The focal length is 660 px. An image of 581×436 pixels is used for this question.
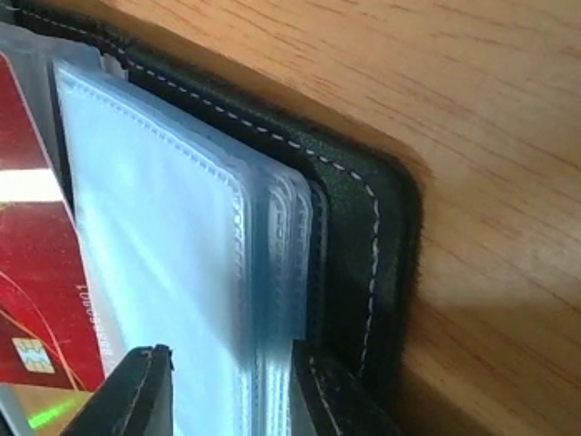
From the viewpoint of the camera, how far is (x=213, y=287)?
96 millimetres

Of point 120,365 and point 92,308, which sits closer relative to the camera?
point 120,365

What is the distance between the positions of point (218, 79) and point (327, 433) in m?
0.052

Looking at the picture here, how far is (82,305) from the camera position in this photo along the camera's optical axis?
14.4 cm

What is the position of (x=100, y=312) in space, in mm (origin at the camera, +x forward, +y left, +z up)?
(143, 42, -20)

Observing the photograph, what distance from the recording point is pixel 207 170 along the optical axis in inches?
3.44

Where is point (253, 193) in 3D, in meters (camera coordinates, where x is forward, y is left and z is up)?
(0.082, 0.005, 0.003)

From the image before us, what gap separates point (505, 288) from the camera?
0.072 meters

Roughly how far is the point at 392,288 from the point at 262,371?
0.028m

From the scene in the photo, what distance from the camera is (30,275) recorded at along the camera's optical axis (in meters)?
0.141

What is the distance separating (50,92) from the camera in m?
0.123

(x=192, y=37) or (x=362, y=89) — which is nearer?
(x=362, y=89)

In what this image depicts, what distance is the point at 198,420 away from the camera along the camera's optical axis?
0.120 m

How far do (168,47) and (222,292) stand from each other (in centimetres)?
4.1

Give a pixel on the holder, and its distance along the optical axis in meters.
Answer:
(367, 237), 0.079 meters

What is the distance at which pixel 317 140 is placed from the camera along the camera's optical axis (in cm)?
8.0

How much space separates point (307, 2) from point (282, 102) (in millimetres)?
15

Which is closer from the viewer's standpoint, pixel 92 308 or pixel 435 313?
pixel 435 313
